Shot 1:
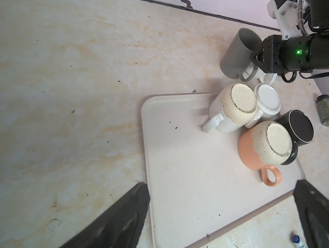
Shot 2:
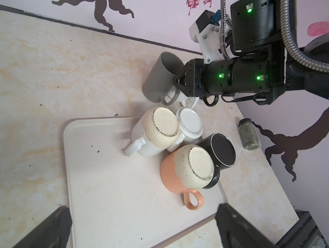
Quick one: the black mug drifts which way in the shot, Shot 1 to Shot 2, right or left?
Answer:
left
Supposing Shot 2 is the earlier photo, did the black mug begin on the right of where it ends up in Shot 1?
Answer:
no
